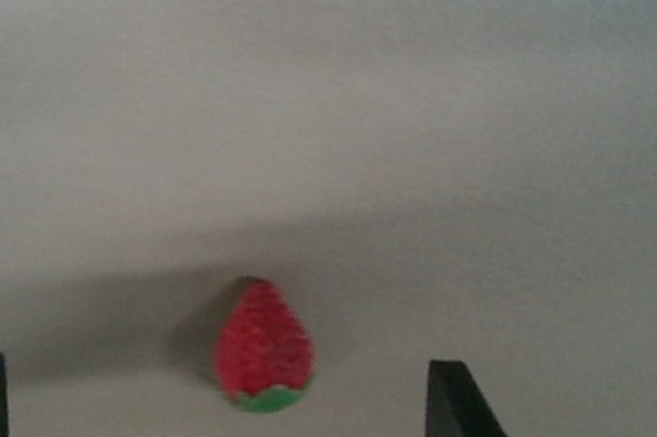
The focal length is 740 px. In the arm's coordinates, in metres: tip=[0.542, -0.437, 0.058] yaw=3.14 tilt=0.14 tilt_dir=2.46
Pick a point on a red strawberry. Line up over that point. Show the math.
Red strawberry: pixel (264, 349)
Going straight down, the gripper lands at: (207, 293)
Offset right in the picture ~ 0.015 m
Offset up in the picture ~ -0.007 m
Picture right, in the arm's axes = (cos(yaw), sin(yaw)) = (cos(3.14), sin(3.14)) = (-1.000, 0.002)
Picture up, in the arm's axes = (-sin(yaw), cos(yaw)) = (-0.002, -1.000)
Move = offset right * picture right + offset up * picture up = 0.015 * (-1.000, 0.002) + (-0.007) * (-0.002, -1.000) = (-0.015, 0.007) m
New position = tip + move = (0.542, -0.437) + (-0.015, 0.007) = (0.527, -0.430) m
Distance to move = sqrt((-0.015)**2 + 0.007**2) = 0.017 m
Lined up already (within 0.02 m)? 0.017 < 0.02, so yes
